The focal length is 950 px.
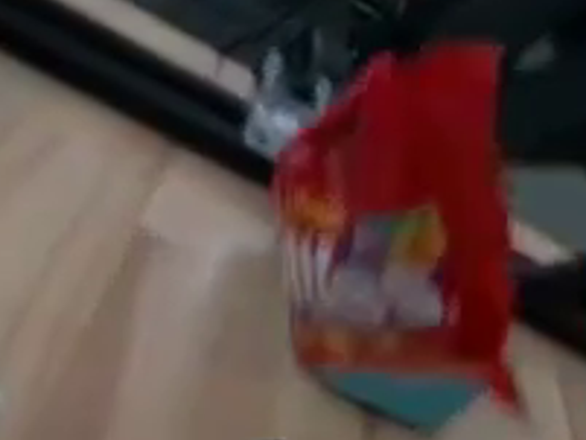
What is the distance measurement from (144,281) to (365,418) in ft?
0.42

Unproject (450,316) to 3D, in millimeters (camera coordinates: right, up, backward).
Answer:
(24, -14, -139)

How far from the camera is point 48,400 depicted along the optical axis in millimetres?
365

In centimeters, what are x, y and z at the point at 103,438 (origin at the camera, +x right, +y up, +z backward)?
(-7.3, -8.5, -36.3)

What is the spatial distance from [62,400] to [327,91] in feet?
1.34

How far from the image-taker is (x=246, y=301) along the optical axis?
19.40 inches

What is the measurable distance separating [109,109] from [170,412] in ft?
0.84

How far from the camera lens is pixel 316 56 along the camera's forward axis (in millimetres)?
734

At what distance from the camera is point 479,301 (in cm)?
13.8

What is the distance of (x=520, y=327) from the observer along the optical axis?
0.63 m

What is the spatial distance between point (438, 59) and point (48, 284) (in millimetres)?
315

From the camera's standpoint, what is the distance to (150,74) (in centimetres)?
62.3

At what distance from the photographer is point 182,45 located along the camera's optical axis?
2.403 feet

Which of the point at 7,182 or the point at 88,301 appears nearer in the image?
the point at 88,301

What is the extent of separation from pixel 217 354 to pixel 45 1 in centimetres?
30.6

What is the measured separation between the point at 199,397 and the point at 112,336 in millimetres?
47

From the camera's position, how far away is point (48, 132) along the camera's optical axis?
0.54m

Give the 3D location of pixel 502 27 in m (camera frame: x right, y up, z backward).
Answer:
(0.037, 0.033, -0.166)

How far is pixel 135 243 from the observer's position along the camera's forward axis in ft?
1.60
